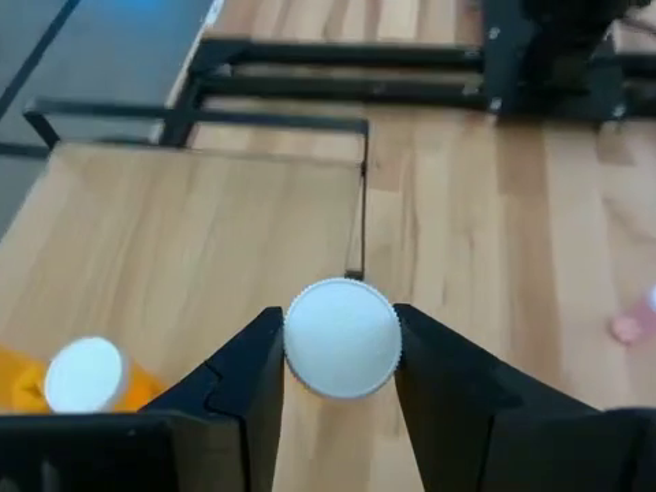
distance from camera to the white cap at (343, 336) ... 0.096 m.
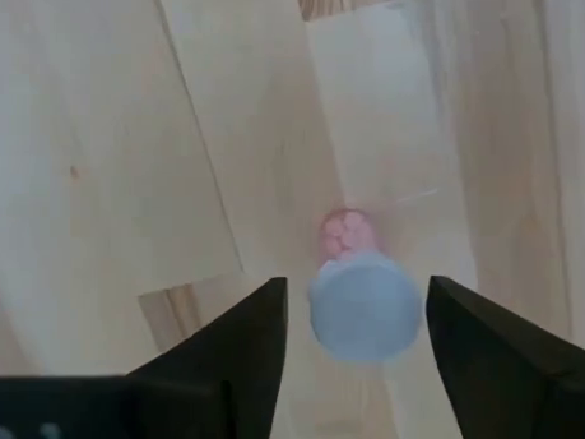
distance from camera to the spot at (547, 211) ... 0.150 m.
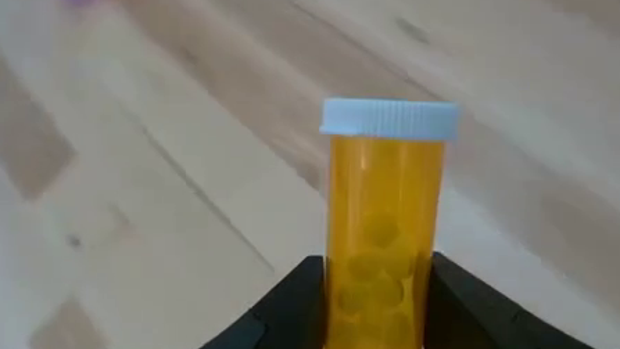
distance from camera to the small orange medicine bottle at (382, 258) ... 0.084 m.
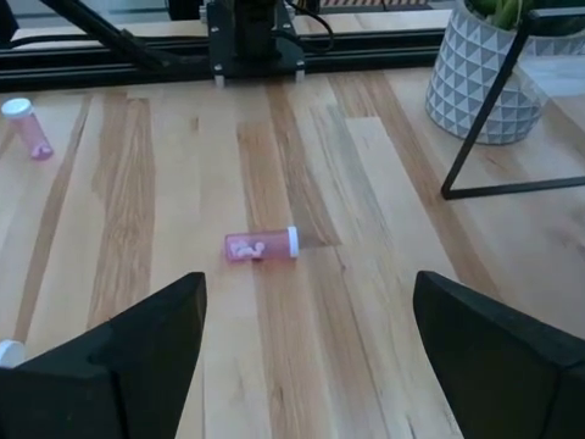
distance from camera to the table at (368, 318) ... 0.320 m.
